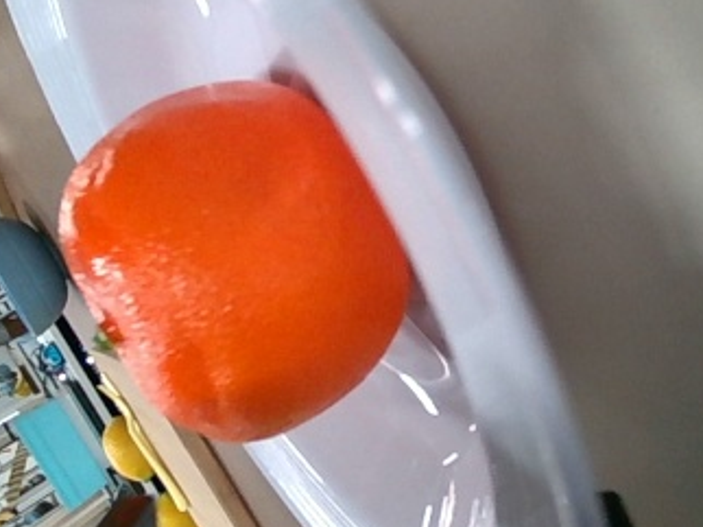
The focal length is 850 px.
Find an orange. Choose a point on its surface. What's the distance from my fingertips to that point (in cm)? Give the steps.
Where the fingertips would meet: at (368, 517), depth ≈ 16.4 cm
Orange: at (232, 243), depth ≈ 14.6 cm
Forward = object depth - fingertip depth = 14.6 - 16.4 = -1.8 cm
Right of the fingertips ≈ -2.2 cm
Down from the fingertips ≈ -5.4 cm
Total distance = √(forward² + right² + down²) = √((-1.8)² + (-2.2)² + (-5.4)²) = 6.1 cm
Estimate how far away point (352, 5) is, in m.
0.130
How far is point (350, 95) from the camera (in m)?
0.129
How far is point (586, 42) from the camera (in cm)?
11.9
